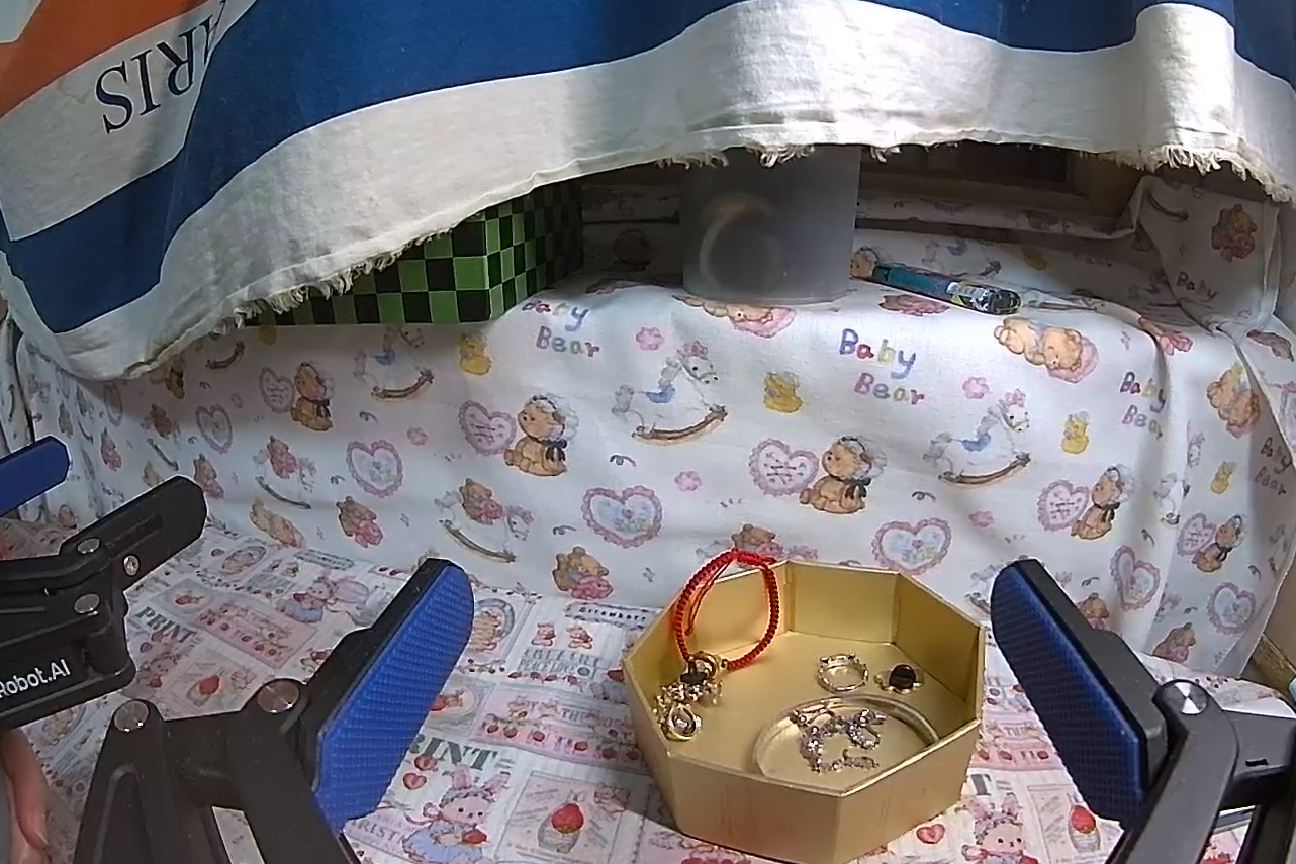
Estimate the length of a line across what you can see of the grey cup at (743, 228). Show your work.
Physical size ≈ 7.5 cm
Edges: (682, 231), (855, 224)
Apparent size = √((855 − 682)² + (231 − 224)²) = 173 px
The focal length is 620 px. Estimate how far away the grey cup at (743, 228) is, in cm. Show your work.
Distance = focal length × physical size / apparent size = 620 × 7.5 / 173 = 26.9 cm
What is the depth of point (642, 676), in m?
0.201
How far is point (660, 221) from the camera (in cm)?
33.8
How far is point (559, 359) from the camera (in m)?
0.251
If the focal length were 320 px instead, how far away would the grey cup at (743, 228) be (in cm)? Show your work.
Distance = focal length × physical size / apparent size = 320 × 7.5 / 173 = 13.9 cm
